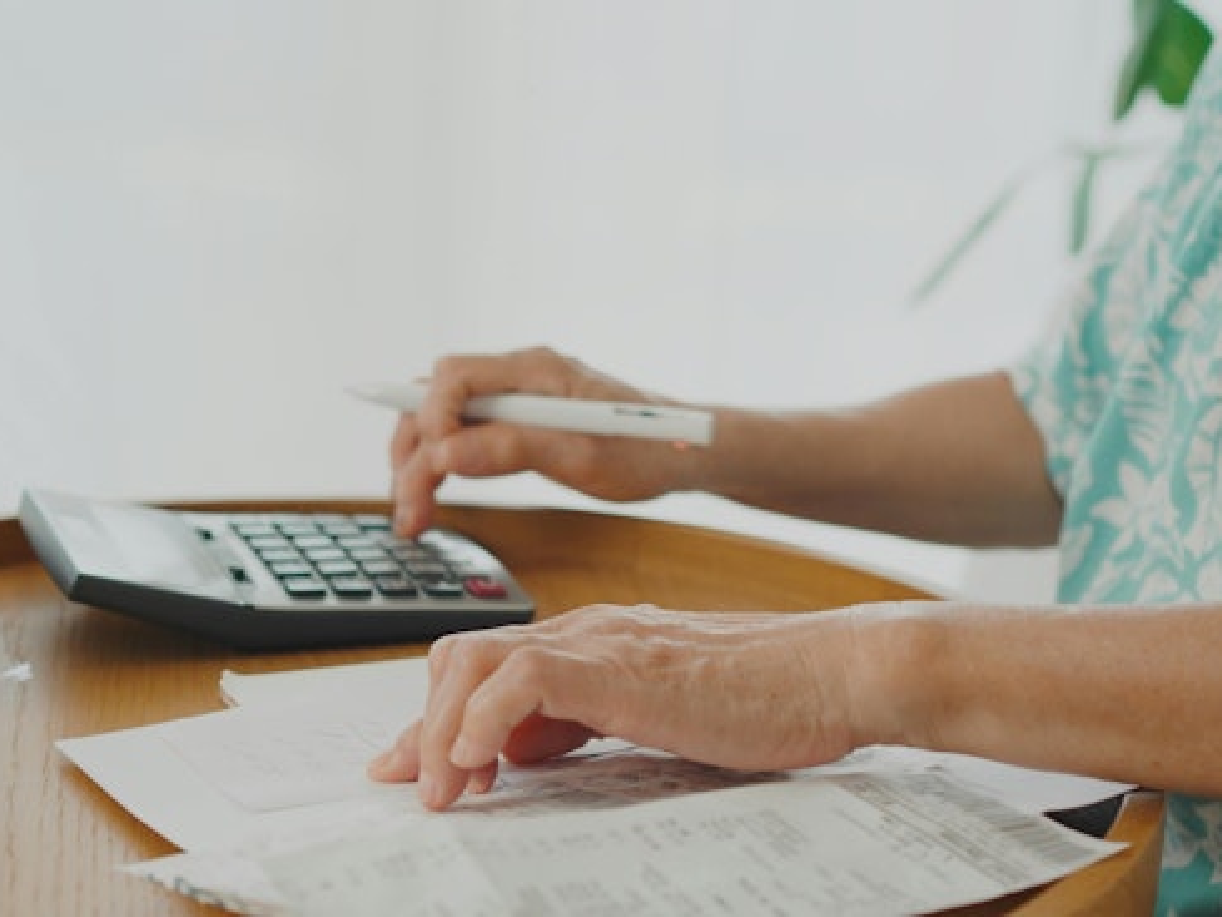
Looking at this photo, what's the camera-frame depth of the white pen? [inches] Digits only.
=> 44.8
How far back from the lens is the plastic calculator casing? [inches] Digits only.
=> 41.6
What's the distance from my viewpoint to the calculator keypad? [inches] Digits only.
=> 42.7
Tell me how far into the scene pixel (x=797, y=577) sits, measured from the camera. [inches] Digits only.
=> 44.2
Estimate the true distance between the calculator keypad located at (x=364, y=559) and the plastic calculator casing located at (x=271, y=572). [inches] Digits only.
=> 1.6
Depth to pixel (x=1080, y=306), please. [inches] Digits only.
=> 48.5
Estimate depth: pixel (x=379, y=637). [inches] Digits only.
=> 41.0
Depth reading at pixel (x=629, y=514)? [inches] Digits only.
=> 45.7
